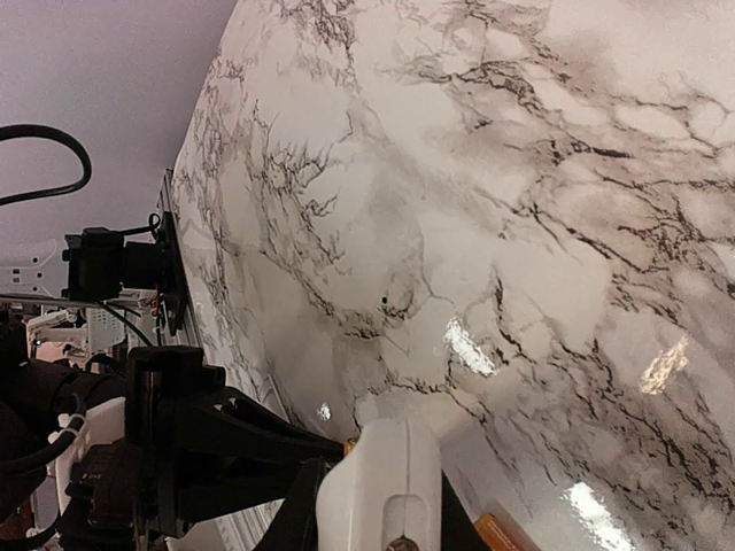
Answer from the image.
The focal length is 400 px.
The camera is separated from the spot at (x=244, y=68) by 354 millimeters.
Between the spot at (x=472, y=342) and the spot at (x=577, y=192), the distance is 63 millimeters.
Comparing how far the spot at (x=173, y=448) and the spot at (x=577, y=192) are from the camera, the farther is the spot at (x=173, y=448).
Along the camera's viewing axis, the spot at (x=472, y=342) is 135 millimeters out.
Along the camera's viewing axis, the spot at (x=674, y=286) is 83 millimeters out.
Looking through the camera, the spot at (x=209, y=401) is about 175 millimeters away.
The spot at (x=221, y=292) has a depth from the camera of 334 millimeters.
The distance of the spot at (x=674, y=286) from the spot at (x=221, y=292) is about 325 millimeters.
